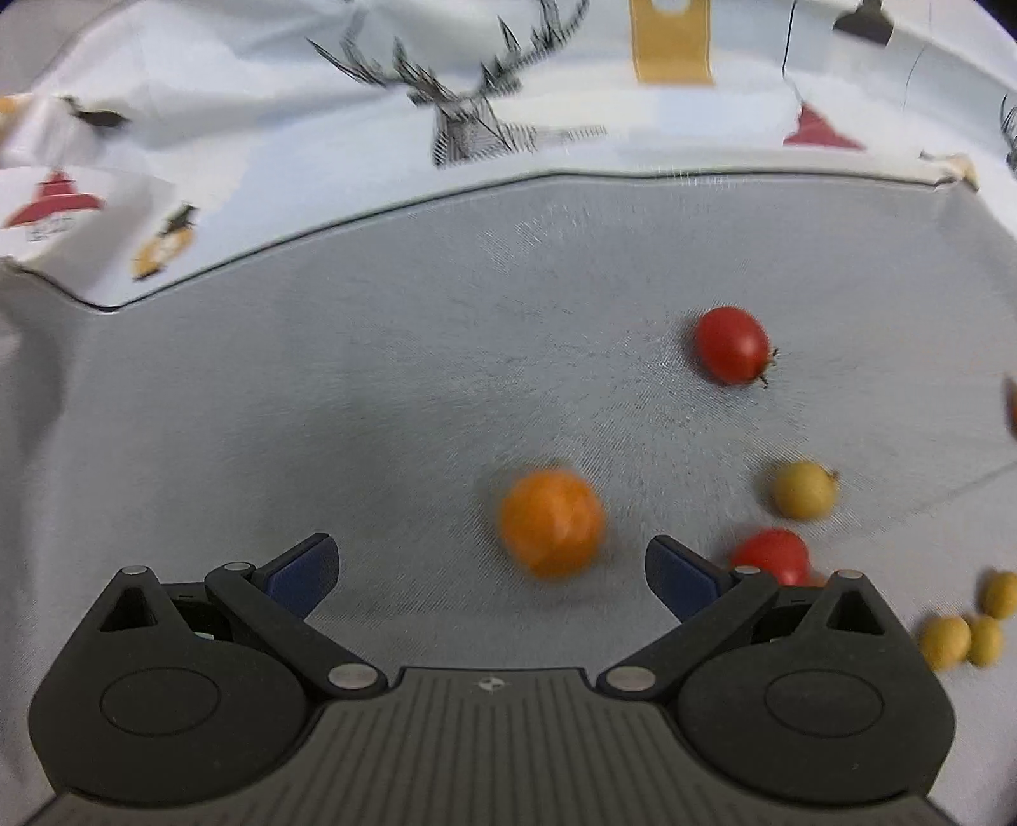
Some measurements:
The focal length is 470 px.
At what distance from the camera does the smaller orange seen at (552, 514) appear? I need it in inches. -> 6.0 in
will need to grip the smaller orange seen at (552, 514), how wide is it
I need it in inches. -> 1.5 in
